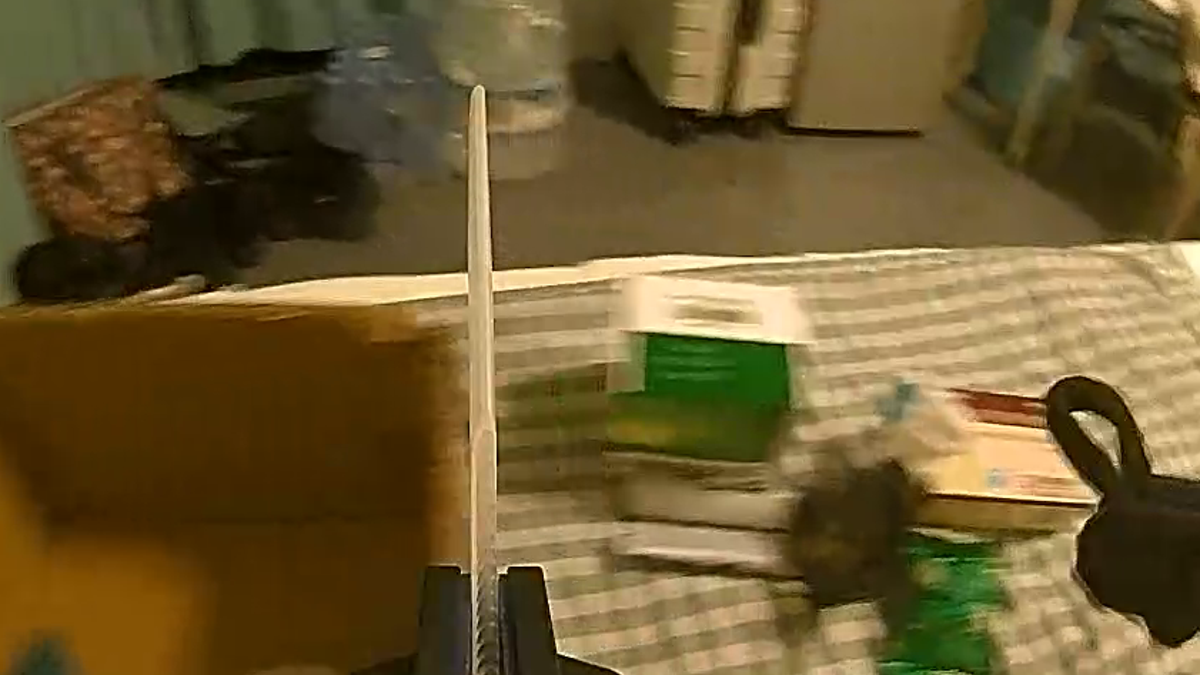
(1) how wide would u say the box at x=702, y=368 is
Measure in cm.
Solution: about 8.4 cm
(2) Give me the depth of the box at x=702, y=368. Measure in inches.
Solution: about 15.4 in
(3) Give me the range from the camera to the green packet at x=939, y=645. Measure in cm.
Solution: about 35.7 cm
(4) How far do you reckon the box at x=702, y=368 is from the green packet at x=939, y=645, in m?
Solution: about 0.177 m
